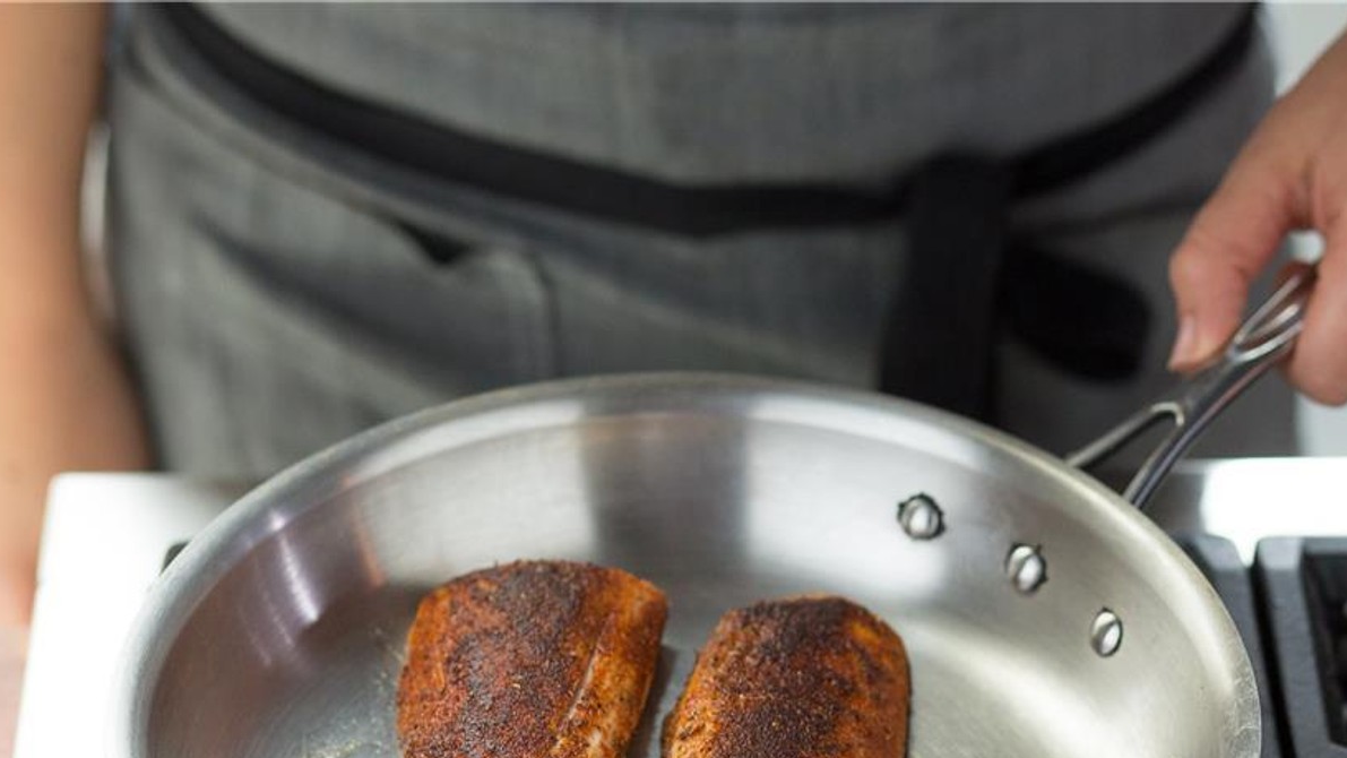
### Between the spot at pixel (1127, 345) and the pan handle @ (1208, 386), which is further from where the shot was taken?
the spot at pixel (1127, 345)

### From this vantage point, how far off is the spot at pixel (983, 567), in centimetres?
82.3 cm

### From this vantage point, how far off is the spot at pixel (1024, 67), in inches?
36.5 in

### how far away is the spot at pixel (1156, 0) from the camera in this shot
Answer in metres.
0.932 m

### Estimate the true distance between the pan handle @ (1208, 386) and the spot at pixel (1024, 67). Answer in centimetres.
16.3 cm

